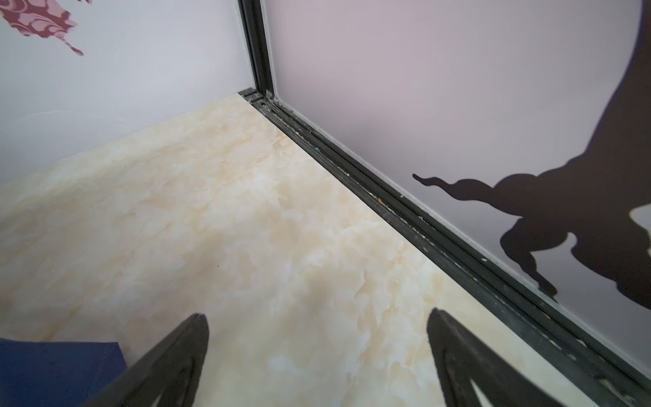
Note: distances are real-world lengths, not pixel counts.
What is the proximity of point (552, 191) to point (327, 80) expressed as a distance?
0.305 metres

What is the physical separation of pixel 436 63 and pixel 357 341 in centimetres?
25.6

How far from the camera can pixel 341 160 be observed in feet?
1.166

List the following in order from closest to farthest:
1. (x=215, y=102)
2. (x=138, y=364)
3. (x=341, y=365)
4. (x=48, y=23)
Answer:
(x=138, y=364)
(x=341, y=365)
(x=48, y=23)
(x=215, y=102)

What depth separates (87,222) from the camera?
0.279 metres

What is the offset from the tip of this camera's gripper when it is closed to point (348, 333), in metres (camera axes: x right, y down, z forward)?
(0.026, 0.060, 0.101)

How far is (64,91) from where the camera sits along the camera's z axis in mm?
339

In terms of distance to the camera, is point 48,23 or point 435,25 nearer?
point 435,25

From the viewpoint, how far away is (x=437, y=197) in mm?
301

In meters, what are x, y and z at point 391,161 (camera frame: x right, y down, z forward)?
(0.110, -0.047, 0.338)

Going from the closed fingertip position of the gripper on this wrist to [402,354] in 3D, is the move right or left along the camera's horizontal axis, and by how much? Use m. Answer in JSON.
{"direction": "right", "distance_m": 0.069}

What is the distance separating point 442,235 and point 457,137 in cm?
11.0

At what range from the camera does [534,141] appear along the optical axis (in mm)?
196

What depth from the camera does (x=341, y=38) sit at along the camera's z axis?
0.307m

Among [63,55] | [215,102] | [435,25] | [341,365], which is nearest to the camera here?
[341,365]

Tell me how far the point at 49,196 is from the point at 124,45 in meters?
0.232

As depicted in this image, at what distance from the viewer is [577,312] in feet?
0.759

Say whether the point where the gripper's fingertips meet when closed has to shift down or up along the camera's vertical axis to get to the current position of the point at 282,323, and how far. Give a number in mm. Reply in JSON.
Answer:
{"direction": "down", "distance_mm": 55}

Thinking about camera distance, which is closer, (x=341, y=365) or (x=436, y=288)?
(x=341, y=365)

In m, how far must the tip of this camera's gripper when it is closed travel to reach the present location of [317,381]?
0.117

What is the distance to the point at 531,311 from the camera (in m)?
0.220

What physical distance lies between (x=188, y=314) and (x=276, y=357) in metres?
0.090

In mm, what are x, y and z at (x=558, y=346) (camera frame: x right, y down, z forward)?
(215, 126, 204)

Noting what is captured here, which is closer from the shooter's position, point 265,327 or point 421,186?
point 265,327

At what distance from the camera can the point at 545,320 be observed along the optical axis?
0.218m

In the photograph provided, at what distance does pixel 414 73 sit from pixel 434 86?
27 mm

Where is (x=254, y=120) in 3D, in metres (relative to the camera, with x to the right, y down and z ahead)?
(-0.111, -0.124, 0.405)
